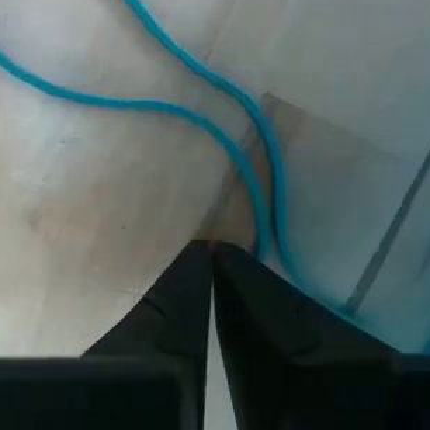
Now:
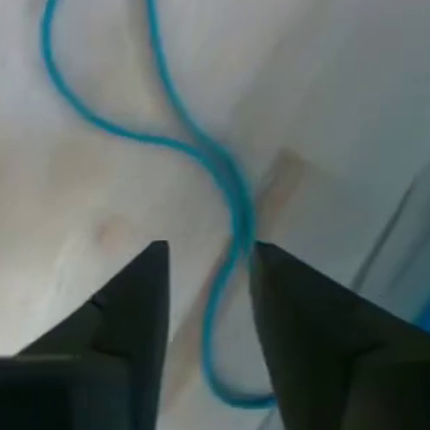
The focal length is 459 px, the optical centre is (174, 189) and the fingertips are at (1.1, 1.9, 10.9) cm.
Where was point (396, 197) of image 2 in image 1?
[428, 142]
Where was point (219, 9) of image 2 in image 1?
out of view
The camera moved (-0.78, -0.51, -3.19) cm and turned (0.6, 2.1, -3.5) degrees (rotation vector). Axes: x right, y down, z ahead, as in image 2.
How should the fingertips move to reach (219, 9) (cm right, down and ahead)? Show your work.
In image 1: out of view, so can't triangulate
Depth ≈ 12.6 cm
Right of the camera = (x − centre x) × depth ÷ focal length = (219 − 174) × 12.6 ÷ 459 = 1.2 cm
Down from the camera = (y − centre y) × depth ÷ focal length = (9 − 189) × 12.6 ÷ 459 = -4.9 cm
From the fingertips = (right, down, depth) − fingertips = (1.2, -4.9, 12.6) − (1.1, 1.9, 10.9) = (0.1, -6.8, 1.7) cm
Between the fingers? no
